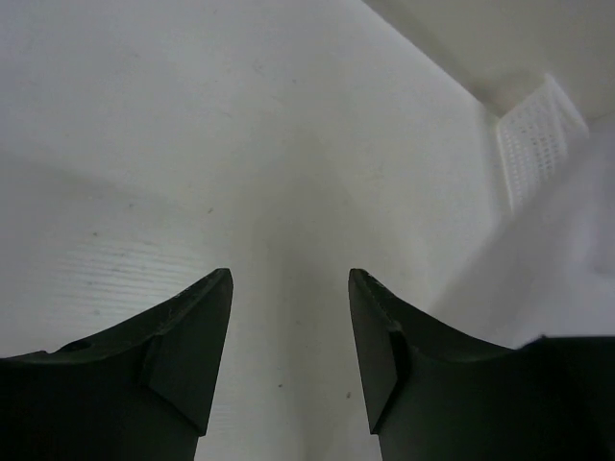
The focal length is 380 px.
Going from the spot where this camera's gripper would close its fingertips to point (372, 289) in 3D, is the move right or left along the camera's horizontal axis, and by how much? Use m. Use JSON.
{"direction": "right", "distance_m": 0.027}

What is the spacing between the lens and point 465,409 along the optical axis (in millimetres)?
52

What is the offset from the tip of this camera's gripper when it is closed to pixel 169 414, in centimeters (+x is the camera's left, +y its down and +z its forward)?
(2.5, 2.4, -6.6)

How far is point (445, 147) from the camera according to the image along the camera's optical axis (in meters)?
0.543

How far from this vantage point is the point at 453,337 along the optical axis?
0.078m

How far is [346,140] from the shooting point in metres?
0.396

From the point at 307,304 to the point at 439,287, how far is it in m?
0.206

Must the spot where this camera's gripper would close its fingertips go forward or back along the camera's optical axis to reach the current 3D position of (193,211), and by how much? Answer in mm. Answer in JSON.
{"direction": "forward", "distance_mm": 115}

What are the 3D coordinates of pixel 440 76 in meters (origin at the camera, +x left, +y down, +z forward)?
(-0.225, -0.256, 0.598)

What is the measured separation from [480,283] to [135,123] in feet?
1.510

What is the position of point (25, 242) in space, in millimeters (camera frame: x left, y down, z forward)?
(147, 4, 198)

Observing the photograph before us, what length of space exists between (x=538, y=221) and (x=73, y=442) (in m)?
0.678

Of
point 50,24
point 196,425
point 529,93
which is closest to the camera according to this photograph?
point 196,425

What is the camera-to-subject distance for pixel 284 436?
0.265 m

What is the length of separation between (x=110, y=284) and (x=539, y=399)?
228 millimetres

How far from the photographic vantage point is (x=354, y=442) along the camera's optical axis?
30.2 centimetres

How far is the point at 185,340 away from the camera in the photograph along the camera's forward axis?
9.5 centimetres

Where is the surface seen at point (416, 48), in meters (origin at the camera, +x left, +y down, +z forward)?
(-0.178, -0.287, 0.568)

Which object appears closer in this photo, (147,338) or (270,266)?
(147,338)

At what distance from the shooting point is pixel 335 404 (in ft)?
0.984

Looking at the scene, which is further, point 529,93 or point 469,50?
point 529,93

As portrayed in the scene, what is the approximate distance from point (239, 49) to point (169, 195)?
0.533 ft

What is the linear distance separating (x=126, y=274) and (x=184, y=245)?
42 mm

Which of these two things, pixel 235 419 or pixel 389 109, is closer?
pixel 235 419

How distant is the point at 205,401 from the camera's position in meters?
0.113

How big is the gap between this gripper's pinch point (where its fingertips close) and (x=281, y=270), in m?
0.151

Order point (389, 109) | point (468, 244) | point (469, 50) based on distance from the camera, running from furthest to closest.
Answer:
point (469, 50), point (468, 244), point (389, 109)
